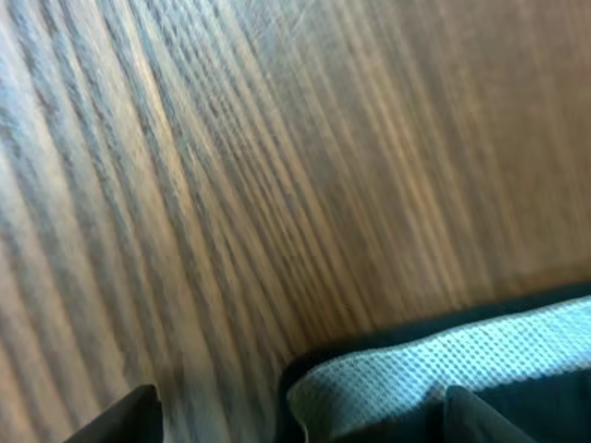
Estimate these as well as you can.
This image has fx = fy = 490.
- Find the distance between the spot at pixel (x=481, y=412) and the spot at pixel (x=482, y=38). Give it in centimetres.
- Around 7.2 cm.
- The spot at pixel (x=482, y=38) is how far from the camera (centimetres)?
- Around 9.9 cm.
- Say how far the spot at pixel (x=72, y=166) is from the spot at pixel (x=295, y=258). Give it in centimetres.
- Around 4.6 cm.
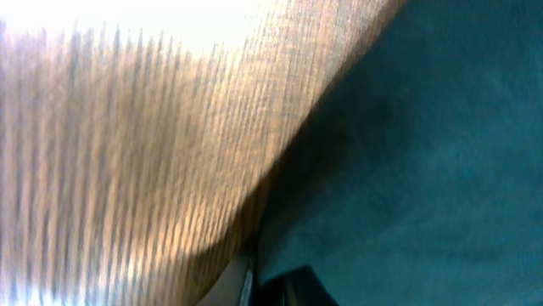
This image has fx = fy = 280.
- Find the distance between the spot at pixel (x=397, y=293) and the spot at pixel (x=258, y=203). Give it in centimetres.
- Around 8.0 cm.
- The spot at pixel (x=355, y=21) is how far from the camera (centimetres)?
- Around 9.9 cm.
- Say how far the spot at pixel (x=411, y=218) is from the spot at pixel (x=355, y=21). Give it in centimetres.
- Around 8.0 cm.
